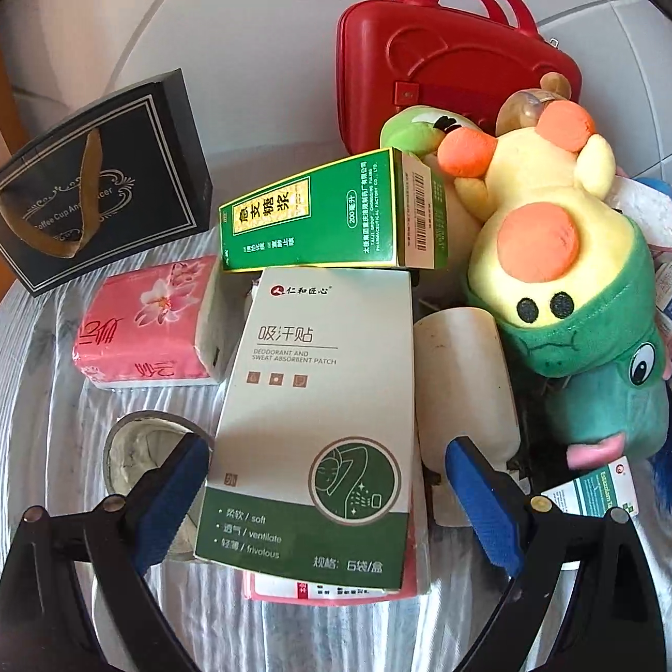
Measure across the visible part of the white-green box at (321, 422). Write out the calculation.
Physical size ≈ 7.4 cm
Edges: (221, 412), (413, 432)
Apparent size = √((413 − 221)² + (432 − 412)²) = 193 px
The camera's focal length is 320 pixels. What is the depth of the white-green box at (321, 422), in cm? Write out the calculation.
Depth = focal length × physical size ÷ apparent size = 320 × 7.4 ÷ 193 = 12.3 cm
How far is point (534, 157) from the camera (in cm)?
13.5
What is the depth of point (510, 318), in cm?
14.8
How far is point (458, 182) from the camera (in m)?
0.182
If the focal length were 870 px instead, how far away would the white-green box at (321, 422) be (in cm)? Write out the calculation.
Depth = focal length × physical size ÷ apparent size = 870 × 7.4 ÷ 193 = 33.4 cm
